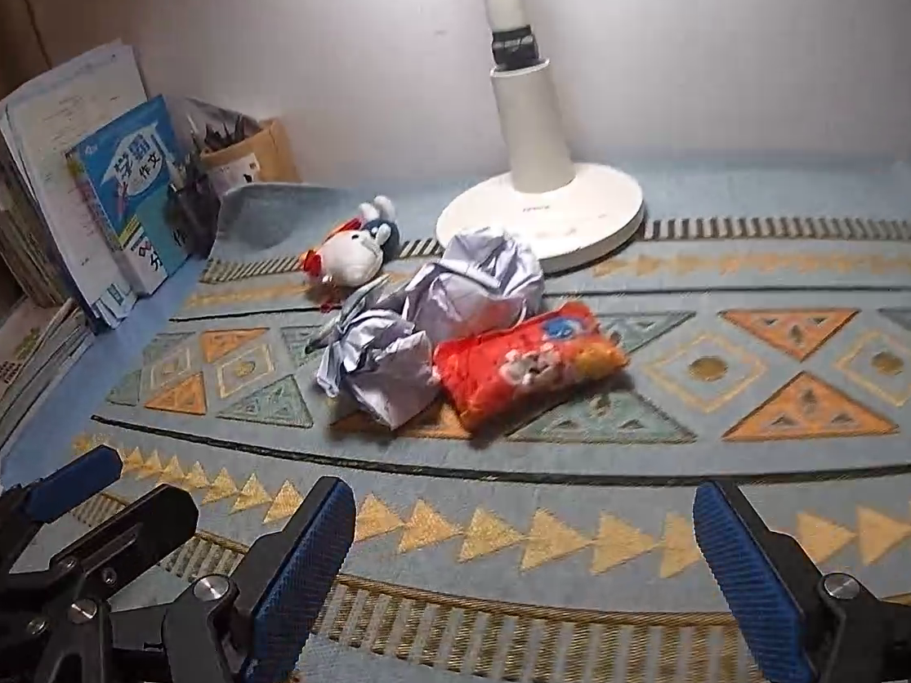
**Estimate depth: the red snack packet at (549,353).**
~23.3 centimeters

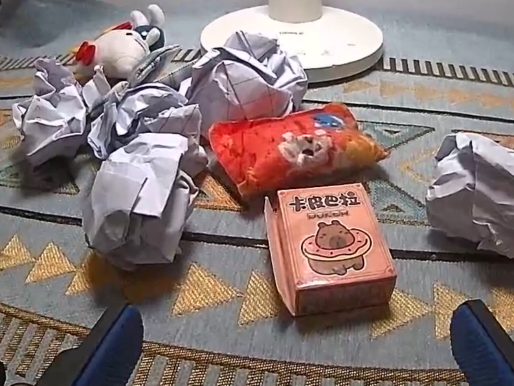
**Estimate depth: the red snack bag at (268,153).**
~20.5 centimeters

